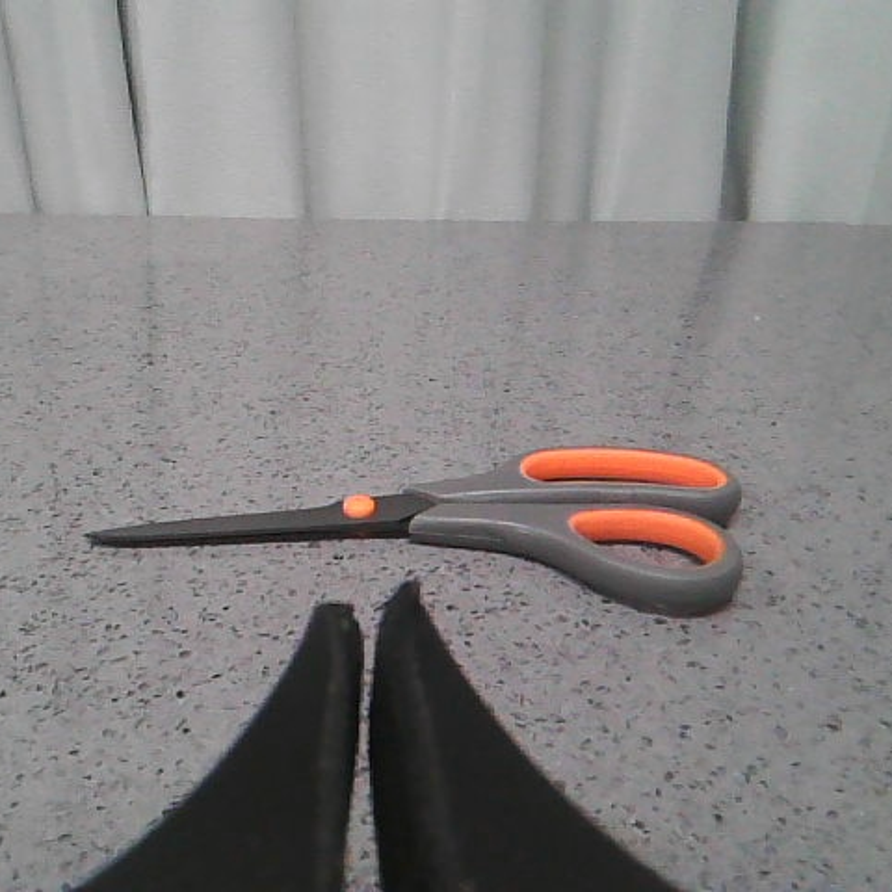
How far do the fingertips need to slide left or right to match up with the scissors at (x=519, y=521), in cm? 4.6 centimeters right to line up with the scissors at (x=519, y=521).
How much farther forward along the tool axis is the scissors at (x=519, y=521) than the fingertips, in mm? 145 millimeters from the fingertips.
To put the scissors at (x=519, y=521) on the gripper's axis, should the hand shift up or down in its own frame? For pointing at the scissors at (x=519, y=521), the required vertical shift in the gripper's frame is down.
